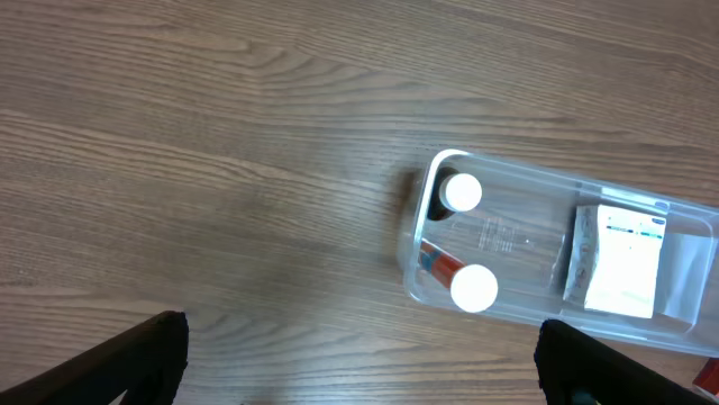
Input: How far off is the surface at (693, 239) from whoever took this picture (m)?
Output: The depth is 0.437 m.
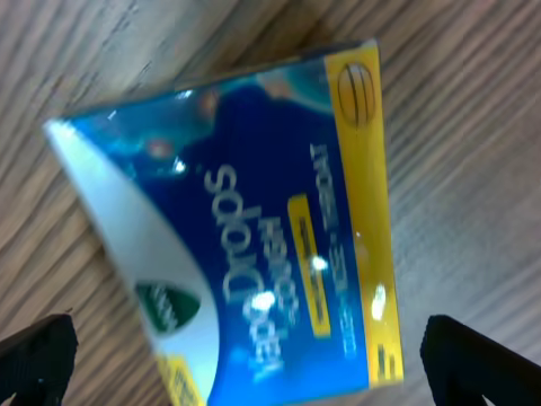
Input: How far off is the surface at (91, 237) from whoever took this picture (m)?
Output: The depth is 0.128 m.
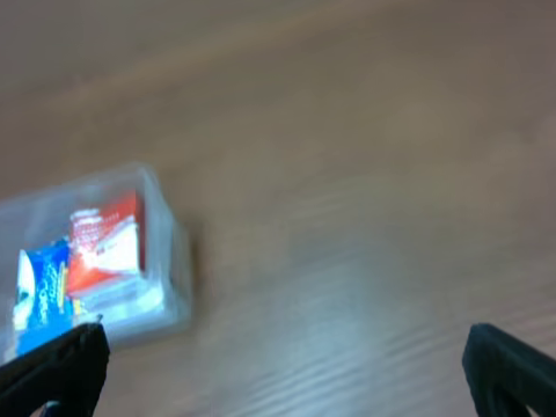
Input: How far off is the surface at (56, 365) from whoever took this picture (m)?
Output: The depth is 0.076 m.
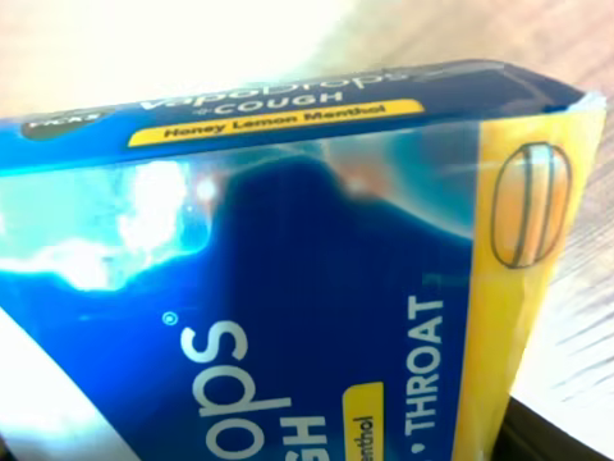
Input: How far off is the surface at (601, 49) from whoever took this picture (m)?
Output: The depth is 0.163 m.
